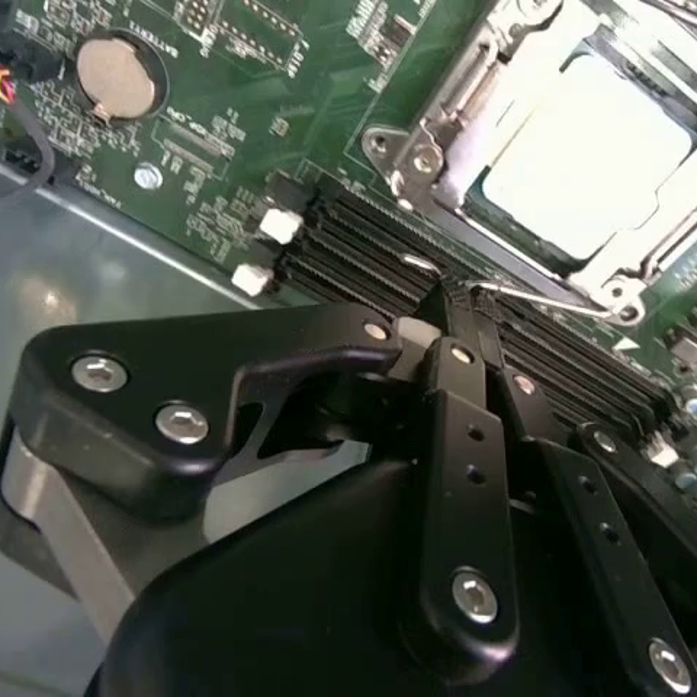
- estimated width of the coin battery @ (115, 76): 0.023 metres
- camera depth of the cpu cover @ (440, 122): 0.149 metres
